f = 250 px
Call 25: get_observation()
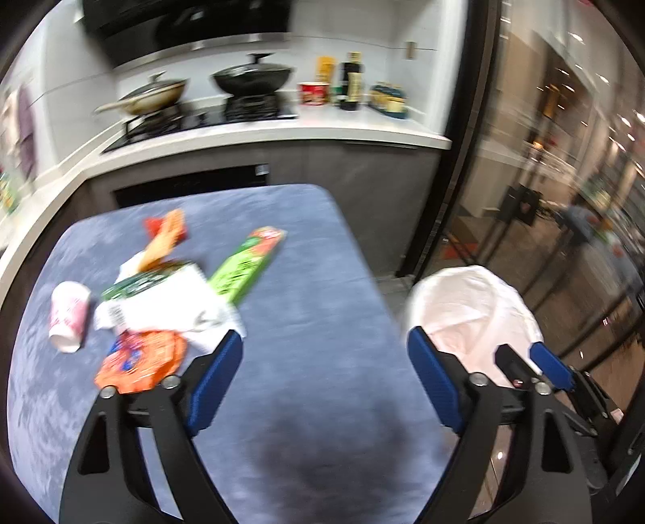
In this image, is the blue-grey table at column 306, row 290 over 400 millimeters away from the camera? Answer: Nope.
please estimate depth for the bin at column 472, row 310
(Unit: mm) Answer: Roughly 411 millimeters.
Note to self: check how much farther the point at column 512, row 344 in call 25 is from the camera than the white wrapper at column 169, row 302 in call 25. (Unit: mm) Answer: Roughly 103 millimeters.
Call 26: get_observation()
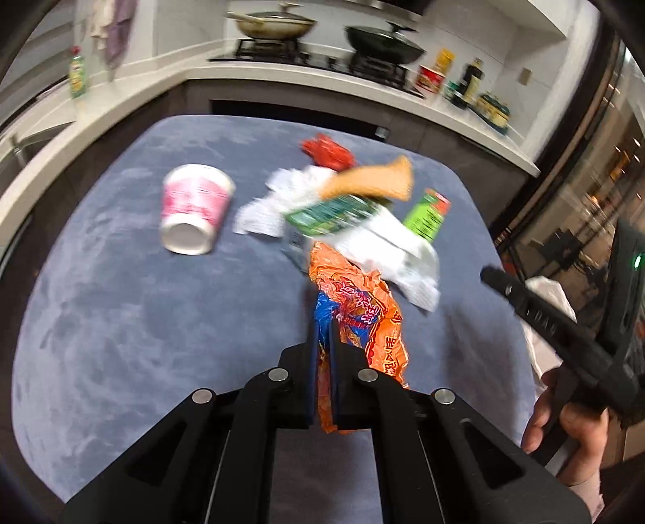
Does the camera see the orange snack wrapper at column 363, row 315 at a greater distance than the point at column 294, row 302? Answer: Nope.
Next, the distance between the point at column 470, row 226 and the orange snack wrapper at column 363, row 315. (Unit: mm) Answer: Roughly 338 millimeters.
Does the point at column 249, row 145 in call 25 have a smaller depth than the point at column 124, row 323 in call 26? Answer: Nope.
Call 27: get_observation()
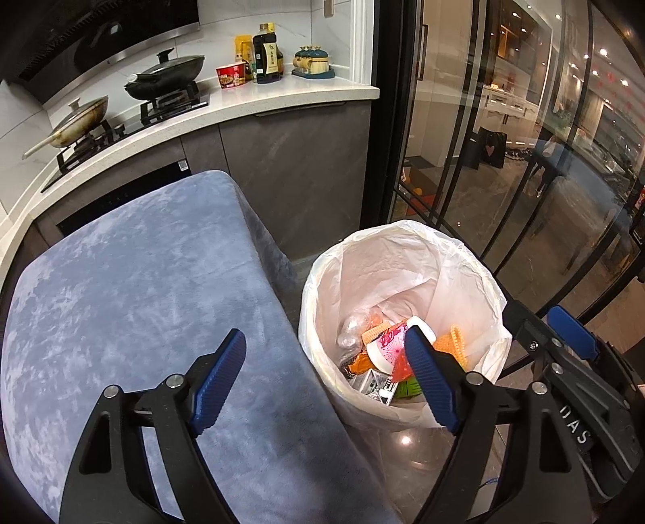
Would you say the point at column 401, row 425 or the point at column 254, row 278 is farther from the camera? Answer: The point at column 254, row 278.
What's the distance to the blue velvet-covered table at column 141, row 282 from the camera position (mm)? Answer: Roughly 266 millimeters.
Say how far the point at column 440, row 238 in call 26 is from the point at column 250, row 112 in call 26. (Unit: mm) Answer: Roughly 679 millimeters.
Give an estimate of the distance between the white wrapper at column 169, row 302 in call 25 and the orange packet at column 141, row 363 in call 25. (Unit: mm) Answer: Roughly 78 millimeters.
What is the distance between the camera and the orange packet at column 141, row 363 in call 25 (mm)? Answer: Roughly 197 millimeters.
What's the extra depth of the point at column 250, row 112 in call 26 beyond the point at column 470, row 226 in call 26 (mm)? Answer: Roughly 286 millimeters.
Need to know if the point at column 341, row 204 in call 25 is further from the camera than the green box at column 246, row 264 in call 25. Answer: Yep.
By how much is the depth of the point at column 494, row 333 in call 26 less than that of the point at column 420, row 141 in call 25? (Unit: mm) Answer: 484 millimeters.
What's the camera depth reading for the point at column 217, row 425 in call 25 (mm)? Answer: Roughly 190 millimeters.
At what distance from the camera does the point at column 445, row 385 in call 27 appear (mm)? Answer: Roughly 70 millimeters.
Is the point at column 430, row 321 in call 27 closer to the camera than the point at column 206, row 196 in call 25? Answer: Yep.
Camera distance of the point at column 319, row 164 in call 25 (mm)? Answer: Roughly 757 millimeters.
